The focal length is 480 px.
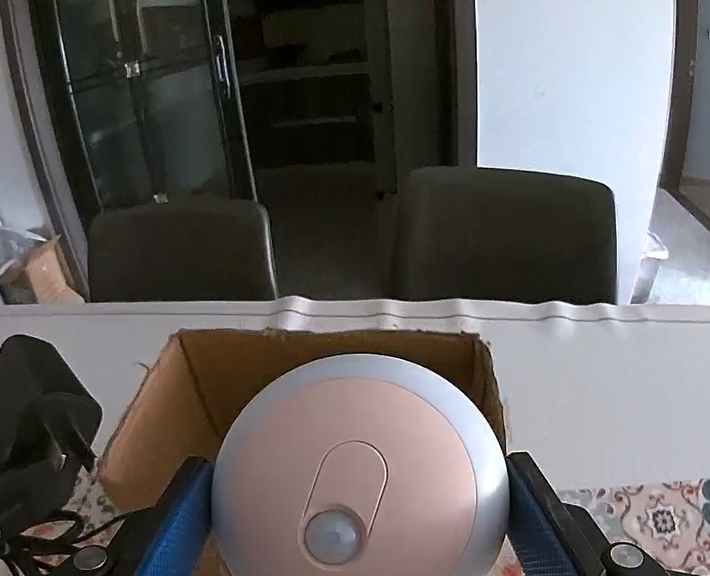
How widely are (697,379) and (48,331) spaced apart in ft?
3.04

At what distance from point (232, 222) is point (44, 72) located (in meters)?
1.39

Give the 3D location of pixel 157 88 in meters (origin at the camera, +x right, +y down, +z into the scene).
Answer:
(-0.667, -0.699, 1.424)

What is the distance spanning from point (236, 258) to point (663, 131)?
4.269 feet

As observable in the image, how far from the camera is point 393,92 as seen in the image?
1.49m

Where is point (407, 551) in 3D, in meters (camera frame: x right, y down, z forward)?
(0.011, 0.052, 0.083)

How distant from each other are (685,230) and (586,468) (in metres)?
2.81

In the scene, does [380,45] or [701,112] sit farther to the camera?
[701,112]

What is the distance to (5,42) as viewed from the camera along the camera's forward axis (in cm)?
121.0

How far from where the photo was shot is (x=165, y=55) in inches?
53.57

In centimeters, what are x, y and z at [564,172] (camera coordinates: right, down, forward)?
(62.8, -36.2, 131.4)

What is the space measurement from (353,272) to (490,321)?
158.4 cm

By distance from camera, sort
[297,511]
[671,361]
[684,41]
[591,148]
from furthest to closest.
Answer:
[684,41] → [591,148] → [671,361] → [297,511]

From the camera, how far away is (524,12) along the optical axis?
1.08 m

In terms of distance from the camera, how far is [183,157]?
5.106 ft

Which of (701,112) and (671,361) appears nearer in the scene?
(671,361)

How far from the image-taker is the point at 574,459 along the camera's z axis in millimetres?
390

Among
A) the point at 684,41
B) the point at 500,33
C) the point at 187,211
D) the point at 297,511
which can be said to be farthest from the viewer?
the point at 684,41

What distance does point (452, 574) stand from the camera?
0.271 ft

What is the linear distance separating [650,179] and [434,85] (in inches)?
29.63

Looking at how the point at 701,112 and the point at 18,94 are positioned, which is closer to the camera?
the point at 18,94

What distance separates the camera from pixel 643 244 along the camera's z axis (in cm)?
140.3

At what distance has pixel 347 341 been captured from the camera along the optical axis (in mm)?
333
